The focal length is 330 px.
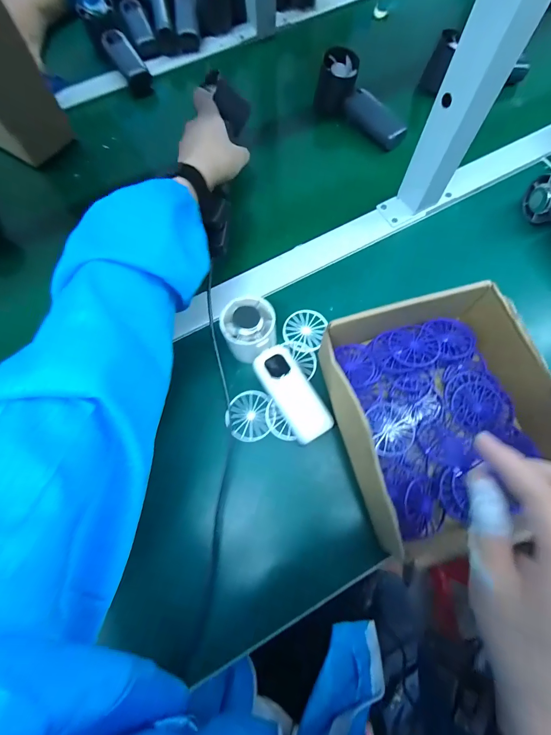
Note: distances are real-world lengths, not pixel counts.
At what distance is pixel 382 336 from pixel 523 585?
242 millimetres

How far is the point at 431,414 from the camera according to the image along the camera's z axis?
13.09 inches

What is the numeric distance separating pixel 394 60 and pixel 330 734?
109.9 cm

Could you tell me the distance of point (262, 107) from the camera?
66.8 cm

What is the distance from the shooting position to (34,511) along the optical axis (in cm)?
15.8

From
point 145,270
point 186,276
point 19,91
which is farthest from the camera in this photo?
point 19,91

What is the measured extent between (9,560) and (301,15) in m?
0.835

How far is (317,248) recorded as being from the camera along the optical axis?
41.6 cm

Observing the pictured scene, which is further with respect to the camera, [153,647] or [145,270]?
[153,647]

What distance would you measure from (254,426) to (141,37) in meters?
0.659

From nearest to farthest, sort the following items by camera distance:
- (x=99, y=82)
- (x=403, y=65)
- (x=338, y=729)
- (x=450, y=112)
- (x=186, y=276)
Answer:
(x=186, y=276), (x=450, y=112), (x=338, y=729), (x=99, y=82), (x=403, y=65)

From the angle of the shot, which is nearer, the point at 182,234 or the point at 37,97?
the point at 182,234

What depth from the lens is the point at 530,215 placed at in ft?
1.385

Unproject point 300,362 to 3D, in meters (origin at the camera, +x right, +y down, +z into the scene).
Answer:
(0.027, -0.005, 0.359)

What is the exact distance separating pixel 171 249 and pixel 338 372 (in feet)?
0.582

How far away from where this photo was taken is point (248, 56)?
607 mm

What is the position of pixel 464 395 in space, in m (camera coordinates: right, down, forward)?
(0.189, 0.028, 0.332)

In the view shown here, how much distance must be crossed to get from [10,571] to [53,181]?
545 mm

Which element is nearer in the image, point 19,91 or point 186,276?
point 186,276

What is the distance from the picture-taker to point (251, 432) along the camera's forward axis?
1.118 ft

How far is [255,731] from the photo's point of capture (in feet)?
0.835

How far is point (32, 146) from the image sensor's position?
44.7 cm

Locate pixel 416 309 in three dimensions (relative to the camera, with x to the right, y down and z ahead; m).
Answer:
(0.167, -0.069, 0.391)
